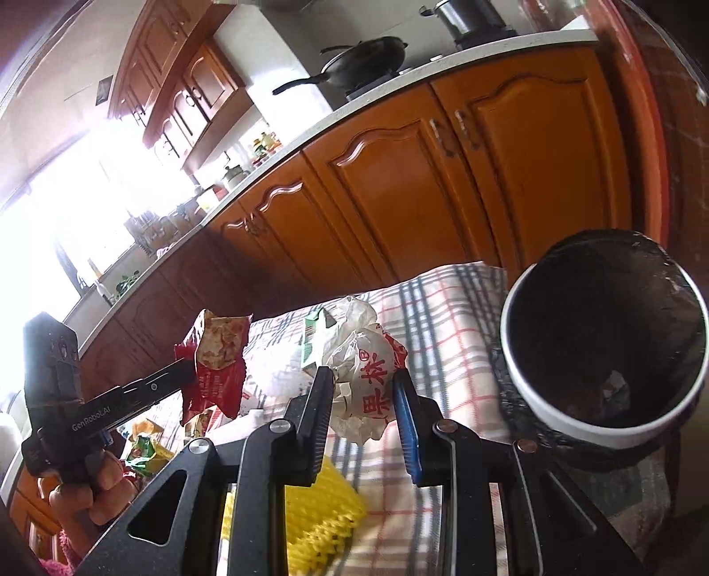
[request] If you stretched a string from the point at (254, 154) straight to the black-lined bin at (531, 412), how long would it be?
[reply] 178.1 centimetres.
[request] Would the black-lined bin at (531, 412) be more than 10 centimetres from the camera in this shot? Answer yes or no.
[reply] Yes.
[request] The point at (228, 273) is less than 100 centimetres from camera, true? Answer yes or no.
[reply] No.
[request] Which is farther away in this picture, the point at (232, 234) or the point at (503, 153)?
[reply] The point at (232, 234).
